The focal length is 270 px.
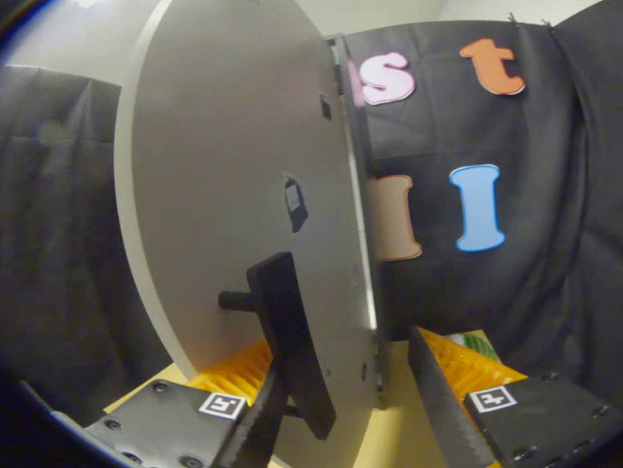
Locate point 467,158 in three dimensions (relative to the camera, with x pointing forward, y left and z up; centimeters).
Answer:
(69.0, -46.7, 26.6)

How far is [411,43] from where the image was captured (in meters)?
0.66

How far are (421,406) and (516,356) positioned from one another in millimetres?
596

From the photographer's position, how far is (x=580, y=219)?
20.74 inches

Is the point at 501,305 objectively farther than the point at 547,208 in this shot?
Yes

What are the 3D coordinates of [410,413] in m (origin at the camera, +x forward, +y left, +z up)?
(0.493, -0.220, -0.523)

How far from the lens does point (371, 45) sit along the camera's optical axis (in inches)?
28.62

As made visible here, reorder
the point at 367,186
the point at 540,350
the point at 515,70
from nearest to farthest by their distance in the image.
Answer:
1. the point at 367,186
2. the point at 515,70
3. the point at 540,350

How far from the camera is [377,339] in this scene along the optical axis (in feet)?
1.47

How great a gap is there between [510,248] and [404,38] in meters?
0.92

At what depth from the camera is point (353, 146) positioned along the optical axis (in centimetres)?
38.6

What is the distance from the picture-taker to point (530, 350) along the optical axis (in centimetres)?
70.6

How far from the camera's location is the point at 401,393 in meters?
0.58

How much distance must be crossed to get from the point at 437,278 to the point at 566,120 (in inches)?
30.13

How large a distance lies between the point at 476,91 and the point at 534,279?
29.43 inches

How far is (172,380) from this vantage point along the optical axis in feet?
2.40

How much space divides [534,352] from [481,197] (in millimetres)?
780

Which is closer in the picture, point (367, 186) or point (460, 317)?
point (367, 186)

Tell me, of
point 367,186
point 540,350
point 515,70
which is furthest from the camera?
point 540,350

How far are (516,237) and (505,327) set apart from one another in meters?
0.40

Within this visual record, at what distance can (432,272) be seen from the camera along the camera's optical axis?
828mm

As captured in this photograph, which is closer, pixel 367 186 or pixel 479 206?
pixel 367 186

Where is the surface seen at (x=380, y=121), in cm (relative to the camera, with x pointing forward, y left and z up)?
(78.7, -21.4, 42.3)
